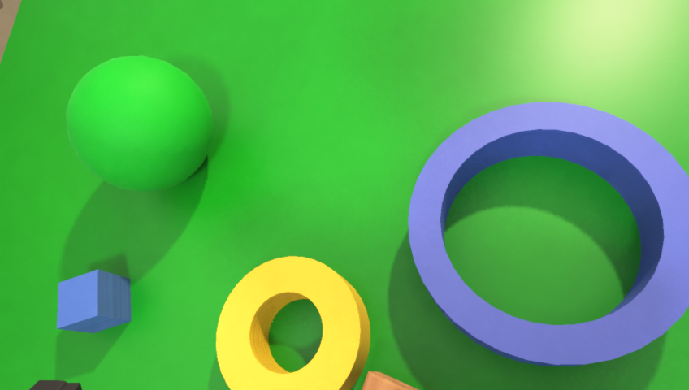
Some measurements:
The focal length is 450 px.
From where the picture was taken, the ball at column 140, row 123 is about 0.195 metres away.
Between the block at column 93, row 302 and the surface at column 456, row 295, the one that comes first in depth is the surface at column 456, row 295.
The distance from the camera to the surface at column 448, row 331 is 0.184 metres.
